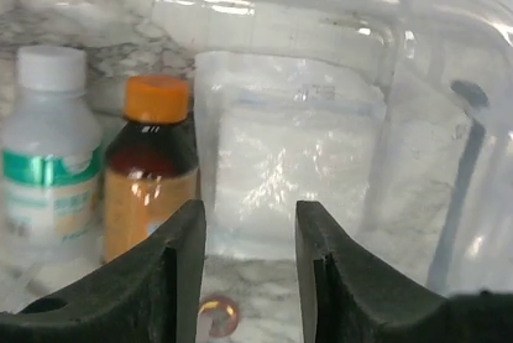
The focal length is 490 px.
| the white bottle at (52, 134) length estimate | 4.0 inches |
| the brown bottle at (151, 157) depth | 8.6 inches |
